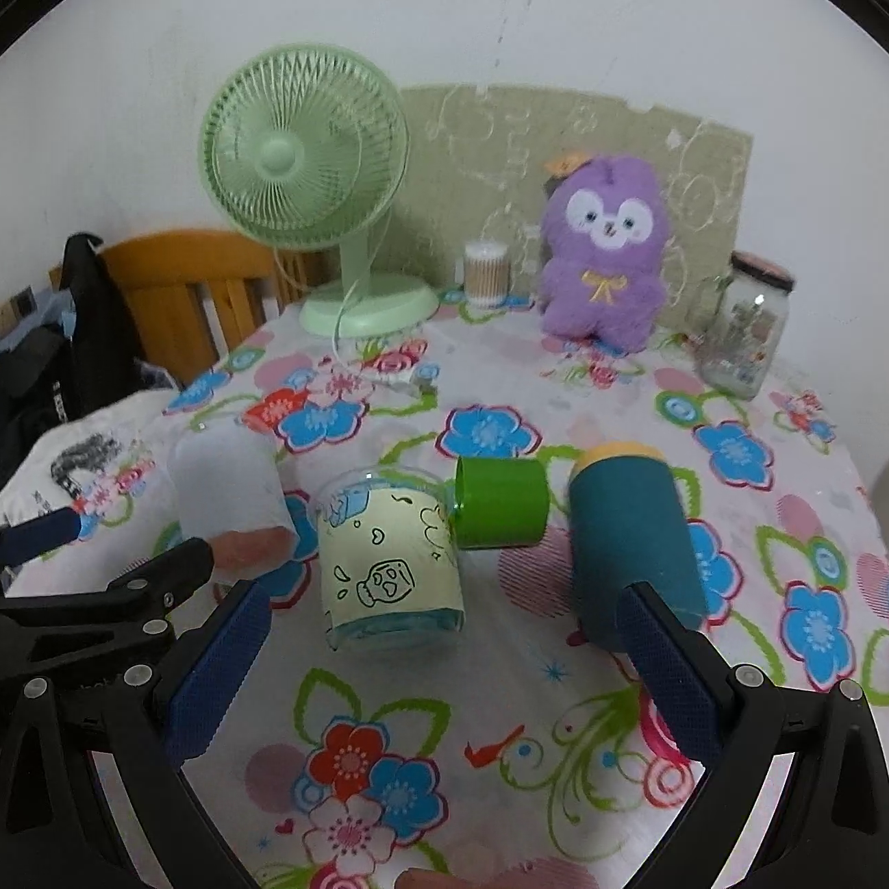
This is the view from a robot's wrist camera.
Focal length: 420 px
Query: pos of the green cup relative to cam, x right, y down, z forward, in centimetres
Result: (3.0, 1.6, 21.6)
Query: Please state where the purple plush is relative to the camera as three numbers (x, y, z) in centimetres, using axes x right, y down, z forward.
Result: (16.6, -24.2, 35.3)
